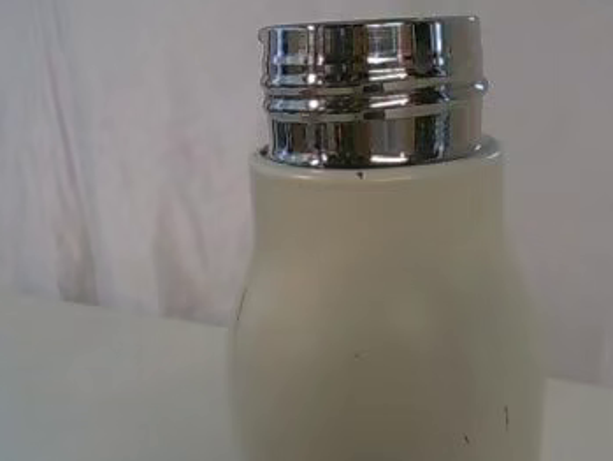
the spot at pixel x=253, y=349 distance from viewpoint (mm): 128
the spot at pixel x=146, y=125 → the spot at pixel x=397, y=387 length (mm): 555
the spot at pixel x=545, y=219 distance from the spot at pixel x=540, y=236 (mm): 13
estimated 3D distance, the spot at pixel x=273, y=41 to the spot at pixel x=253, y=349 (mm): 54
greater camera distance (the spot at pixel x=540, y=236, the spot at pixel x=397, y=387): spot at pixel x=540, y=236
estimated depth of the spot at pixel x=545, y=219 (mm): 470
